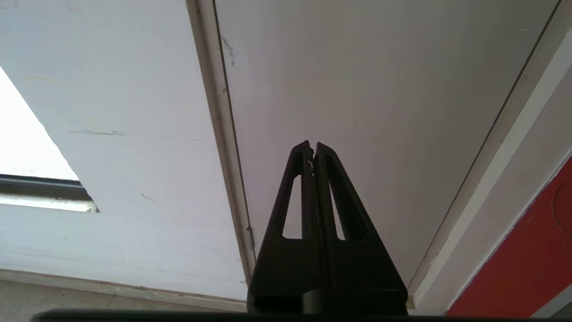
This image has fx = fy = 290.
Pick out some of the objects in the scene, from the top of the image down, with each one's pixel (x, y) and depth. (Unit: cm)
- window: [34, 172], 88.9 cm
- red panel: [532, 265], 56.9 cm

